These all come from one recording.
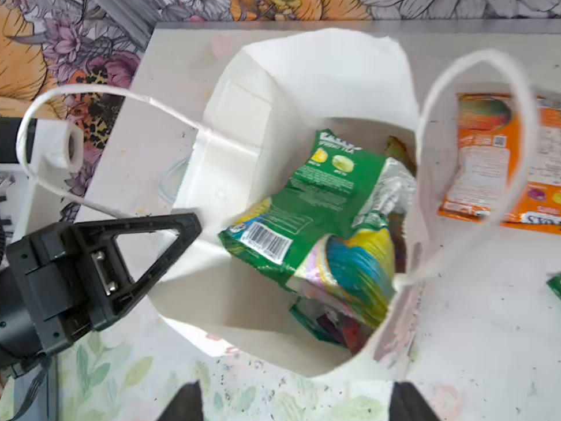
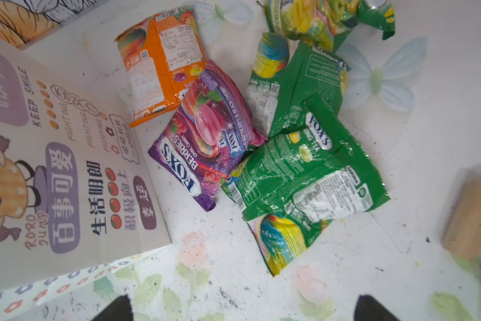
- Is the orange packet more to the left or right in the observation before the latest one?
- right
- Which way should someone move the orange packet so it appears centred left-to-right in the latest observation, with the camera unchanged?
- right
